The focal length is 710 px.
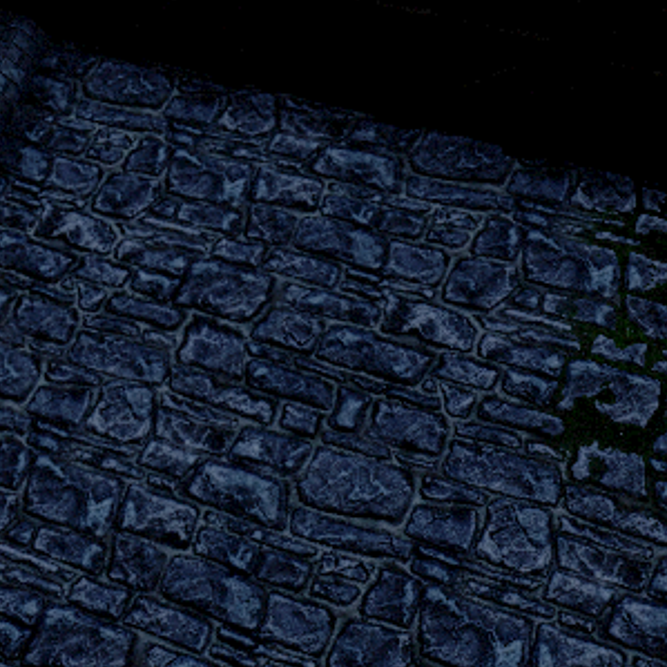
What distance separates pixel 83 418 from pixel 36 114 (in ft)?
11.4

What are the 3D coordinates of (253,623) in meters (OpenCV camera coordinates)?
(-0.66, 2.38, 5.63)

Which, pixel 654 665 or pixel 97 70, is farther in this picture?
pixel 97 70

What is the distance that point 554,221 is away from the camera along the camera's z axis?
7.41 m

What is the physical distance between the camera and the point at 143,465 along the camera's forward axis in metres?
6.04

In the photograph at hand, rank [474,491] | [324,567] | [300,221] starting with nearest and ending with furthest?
[324,567], [474,491], [300,221]

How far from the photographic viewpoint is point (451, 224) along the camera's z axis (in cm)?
731

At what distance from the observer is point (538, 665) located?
5.77 metres

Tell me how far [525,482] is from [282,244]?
3.06 metres

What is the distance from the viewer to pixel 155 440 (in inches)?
242

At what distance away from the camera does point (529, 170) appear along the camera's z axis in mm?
7621

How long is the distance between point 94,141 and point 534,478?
534 centimetres

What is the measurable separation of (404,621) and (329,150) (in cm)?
454

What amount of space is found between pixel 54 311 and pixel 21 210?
121cm

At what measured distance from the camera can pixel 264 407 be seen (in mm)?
6374

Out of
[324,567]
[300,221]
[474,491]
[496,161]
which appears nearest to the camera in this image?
[324,567]

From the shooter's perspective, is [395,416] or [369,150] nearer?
[395,416]

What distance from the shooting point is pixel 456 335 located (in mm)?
6842

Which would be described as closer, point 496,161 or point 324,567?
point 324,567

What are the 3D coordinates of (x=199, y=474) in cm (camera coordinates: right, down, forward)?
(-118, 123, 607)

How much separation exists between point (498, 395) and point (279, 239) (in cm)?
247

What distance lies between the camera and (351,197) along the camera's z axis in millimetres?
7327

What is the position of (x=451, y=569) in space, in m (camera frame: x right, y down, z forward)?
(0.93, 1.95, 5.99)
